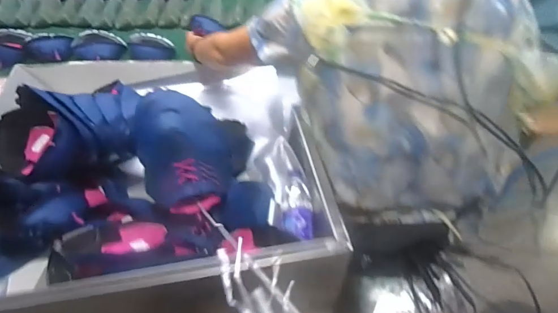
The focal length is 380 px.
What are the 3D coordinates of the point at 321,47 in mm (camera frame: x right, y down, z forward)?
(69, -177, 618)

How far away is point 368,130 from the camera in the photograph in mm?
624

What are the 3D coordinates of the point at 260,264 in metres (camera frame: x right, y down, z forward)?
(-0.025, 0.149, 0.525)

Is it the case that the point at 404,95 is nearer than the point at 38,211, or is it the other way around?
the point at 404,95

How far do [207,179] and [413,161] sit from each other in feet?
1.16

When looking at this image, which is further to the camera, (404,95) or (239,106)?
(239,106)

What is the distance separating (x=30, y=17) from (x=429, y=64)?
1.46 m

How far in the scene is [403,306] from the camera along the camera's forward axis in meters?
0.78

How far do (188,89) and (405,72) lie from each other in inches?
27.00

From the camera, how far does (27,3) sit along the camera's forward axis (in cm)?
145.8

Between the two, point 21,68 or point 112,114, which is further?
point 21,68

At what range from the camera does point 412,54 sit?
1.907ft

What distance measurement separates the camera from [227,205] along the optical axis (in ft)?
2.35

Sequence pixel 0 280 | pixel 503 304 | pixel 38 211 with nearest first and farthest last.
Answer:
pixel 38 211
pixel 0 280
pixel 503 304

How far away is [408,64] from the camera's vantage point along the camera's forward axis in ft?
1.93

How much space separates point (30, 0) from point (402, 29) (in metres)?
1.50

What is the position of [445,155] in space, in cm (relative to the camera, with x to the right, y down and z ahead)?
(27.9, -0.2, 64.2)

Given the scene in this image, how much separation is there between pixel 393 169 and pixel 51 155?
0.60 m

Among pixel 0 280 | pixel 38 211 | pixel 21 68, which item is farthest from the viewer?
pixel 21 68

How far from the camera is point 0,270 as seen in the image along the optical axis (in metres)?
0.73

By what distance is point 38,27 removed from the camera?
1404 millimetres

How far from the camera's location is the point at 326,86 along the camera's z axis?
650 millimetres

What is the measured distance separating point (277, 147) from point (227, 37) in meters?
0.28
